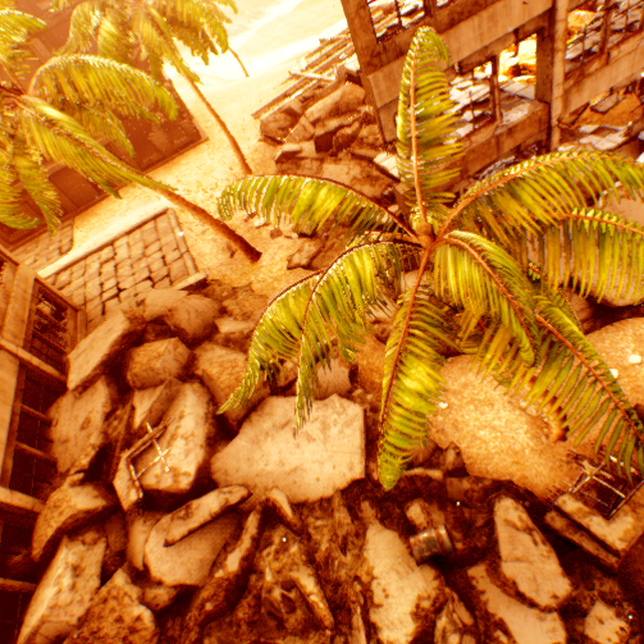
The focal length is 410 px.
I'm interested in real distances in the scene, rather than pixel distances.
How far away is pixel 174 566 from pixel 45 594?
2.48 meters

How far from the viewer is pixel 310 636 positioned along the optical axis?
817 centimetres

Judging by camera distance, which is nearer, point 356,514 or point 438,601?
point 438,601

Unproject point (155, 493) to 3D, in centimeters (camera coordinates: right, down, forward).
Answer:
(-406, 416, 1075)

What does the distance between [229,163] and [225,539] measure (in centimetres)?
2188

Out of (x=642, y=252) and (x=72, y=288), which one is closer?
(x=642, y=252)

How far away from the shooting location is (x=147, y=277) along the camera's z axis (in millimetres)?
19608

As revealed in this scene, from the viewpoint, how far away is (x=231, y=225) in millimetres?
19993

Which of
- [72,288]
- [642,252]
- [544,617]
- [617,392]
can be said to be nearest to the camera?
[617,392]

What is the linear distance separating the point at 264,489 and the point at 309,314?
7.84 metres

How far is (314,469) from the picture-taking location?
10.7 metres

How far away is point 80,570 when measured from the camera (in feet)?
31.4

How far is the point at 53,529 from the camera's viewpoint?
10.3 meters

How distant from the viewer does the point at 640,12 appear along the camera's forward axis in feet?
32.0

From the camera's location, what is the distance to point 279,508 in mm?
9653

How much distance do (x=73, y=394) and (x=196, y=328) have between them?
430 centimetres

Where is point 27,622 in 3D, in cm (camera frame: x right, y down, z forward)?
(-618, 629, 963)

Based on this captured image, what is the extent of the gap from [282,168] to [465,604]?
1781 centimetres

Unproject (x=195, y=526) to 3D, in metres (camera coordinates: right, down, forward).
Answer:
(-2.89, 4.67, 10.09)

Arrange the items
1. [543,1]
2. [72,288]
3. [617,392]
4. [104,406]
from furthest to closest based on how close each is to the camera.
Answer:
[72,288] > [104,406] > [543,1] > [617,392]

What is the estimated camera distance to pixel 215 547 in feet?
33.2

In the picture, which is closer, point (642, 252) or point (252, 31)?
point (642, 252)

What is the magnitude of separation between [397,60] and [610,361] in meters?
8.74
